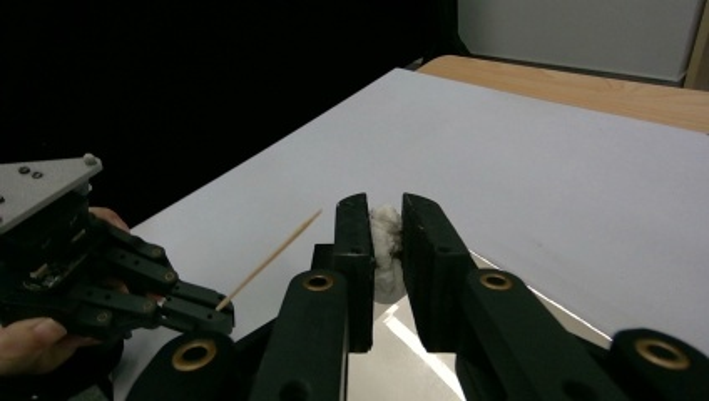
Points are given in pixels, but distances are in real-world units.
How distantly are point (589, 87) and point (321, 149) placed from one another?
325 millimetres

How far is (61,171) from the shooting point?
19.4cm

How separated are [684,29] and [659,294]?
1211 millimetres

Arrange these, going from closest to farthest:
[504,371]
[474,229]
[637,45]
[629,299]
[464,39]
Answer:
[504,371]
[629,299]
[474,229]
[637,45]
[464,39]

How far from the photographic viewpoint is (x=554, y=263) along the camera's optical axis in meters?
0.252

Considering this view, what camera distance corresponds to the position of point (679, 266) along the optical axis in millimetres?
223

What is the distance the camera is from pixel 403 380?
225 millimetres

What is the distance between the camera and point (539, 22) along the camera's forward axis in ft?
4.135

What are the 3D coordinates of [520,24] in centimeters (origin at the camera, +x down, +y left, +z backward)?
(-64.5, -61.0, -130.9)

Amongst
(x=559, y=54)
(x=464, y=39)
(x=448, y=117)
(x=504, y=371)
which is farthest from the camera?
(x=464, y=39)

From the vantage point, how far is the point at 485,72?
0.514 metres

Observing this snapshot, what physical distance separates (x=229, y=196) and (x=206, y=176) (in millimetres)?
714

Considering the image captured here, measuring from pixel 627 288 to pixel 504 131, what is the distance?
20.2cm

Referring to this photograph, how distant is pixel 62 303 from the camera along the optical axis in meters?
0.197

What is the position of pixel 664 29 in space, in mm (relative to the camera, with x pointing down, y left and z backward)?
(-496, -897, -1038)

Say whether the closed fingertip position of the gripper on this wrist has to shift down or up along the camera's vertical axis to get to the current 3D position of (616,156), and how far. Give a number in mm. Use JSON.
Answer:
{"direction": "up", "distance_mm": 47}

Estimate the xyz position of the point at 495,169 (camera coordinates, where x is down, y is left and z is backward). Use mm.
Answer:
(-30, -135, -341)

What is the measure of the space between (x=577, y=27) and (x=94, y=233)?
1.446 m

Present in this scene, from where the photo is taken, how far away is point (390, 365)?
235mm

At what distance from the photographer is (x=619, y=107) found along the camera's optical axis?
1.222ft

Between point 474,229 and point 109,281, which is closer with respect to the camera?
point 109,281

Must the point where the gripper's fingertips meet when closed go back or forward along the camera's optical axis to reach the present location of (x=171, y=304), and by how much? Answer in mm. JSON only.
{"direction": "forward", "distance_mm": 101}

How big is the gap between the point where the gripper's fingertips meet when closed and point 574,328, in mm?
162

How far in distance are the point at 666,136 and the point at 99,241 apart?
1.435 ft

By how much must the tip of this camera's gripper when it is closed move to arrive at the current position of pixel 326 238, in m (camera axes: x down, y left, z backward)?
(0.026, 0.034, -0.232)

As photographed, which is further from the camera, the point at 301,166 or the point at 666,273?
the point at 301,166

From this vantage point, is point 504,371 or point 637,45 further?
point 637,45
